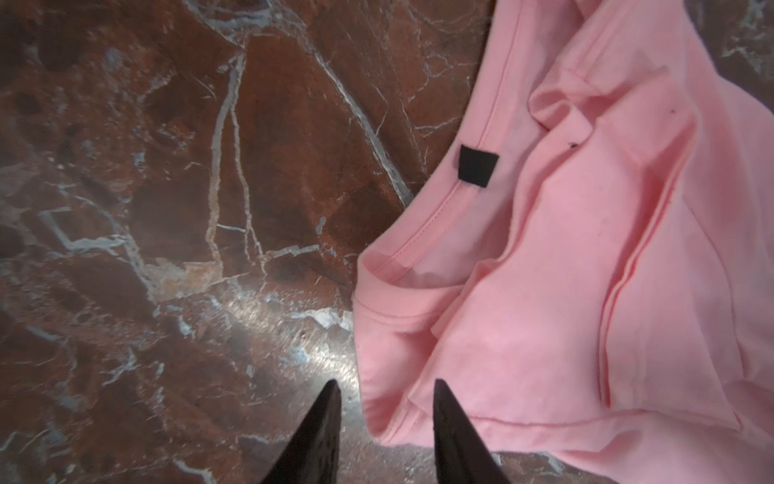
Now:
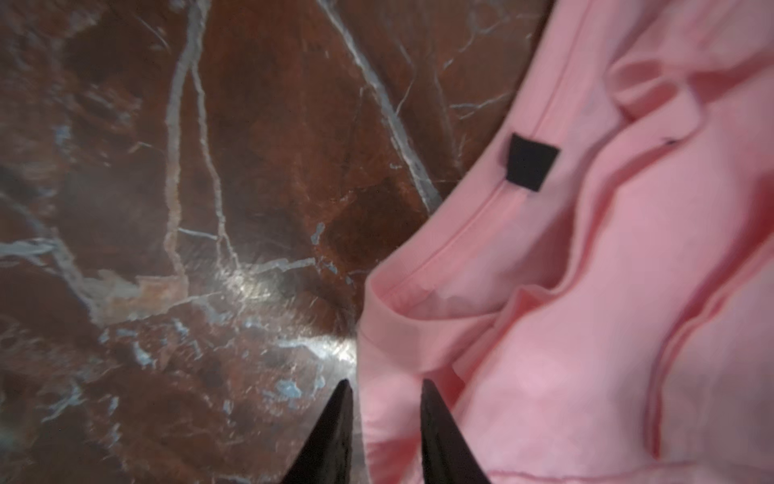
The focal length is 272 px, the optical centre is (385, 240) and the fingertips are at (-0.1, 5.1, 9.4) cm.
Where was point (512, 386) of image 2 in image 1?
[476, 340]
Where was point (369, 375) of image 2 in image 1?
[364, 337]
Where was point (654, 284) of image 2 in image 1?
[581, 255]
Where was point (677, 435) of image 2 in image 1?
[623, 386]
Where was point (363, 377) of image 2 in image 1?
[359, 339]
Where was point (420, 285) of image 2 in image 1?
[401, 263]
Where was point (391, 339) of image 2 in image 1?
[380, 305]
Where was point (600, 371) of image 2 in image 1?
[548, 328]
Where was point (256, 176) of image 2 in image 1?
[275, 183]
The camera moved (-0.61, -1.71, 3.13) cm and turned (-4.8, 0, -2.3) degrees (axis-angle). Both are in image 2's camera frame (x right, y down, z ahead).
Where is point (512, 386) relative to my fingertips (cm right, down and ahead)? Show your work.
In image 1: (476, 340)
Lens distortion: small
With the camera's turn undone = (476, 340) rotated by (4.8, 0, 2.3) degrees = (470, 318)
Disparity in y = 318 - 386 = -68 px
Pixels from centre = 318 - 240 = 78 px
Depth = (focal length * move down - pixels from centre * move ahead) / disparity = (272 * (-1.71) - 78 * 3.13) / (-68) = (-465.12 - 244.14) / (-68) = -709.26 / (-68) = 10.4 cm
Right of the camera: about 4.9 cm
Down from the camera: about 5.2 cm
Offset = (right, down, depth) - fingertips = (4.9, 5.2, 10.4) - (-0.1, 5.1, 9.4) = (5.0, 0.1, 1.0) cm
Between the fingers? maybe
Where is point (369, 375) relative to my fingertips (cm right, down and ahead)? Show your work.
In image 1: (364, 337)
Lens distortion: small
With the camera's turn undone = (364, 337) rotated by (4.8, 0, 2.3) degrees = (361, 311)
Disparity in y = 311 - 375 = -64 px
Pixels from centre = 311 - 240 = 71 px
Depth = (focal length * move down - pixels from centre * move ahead) / disparity = (272 * (-1.71) - 71 * 3.13) / (-64) = (-465.12 - 222.23) / (-64) = -687.35 / (-64) = 10.7 cm
Right of the camera: about -0.6 cm
Down from the camera: about 5.0 cm
Offset = (right, down, depth) - fingertips = (-0.6, 5.0, 10.7) - (-0.1, 5.1, 9.4) = (-0.5, -0.1, 1.3) cm
Between the fingers? maybe
